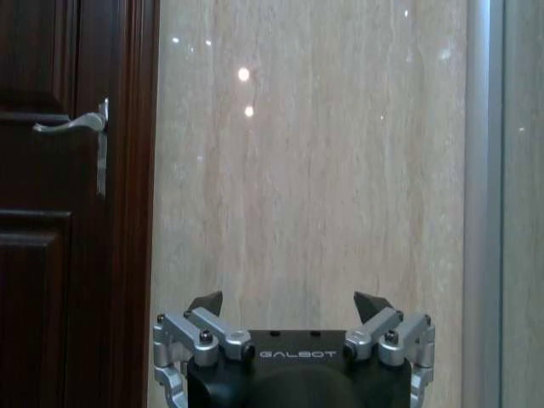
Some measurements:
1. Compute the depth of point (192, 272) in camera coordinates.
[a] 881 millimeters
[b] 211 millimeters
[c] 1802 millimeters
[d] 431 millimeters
d
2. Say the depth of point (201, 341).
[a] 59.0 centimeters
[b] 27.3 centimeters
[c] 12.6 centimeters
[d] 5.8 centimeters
c
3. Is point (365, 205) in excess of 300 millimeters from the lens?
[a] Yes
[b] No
a
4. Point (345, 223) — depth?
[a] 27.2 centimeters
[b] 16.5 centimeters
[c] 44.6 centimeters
c
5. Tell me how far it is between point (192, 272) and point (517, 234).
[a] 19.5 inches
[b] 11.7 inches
a
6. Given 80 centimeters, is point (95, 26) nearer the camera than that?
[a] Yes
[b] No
a
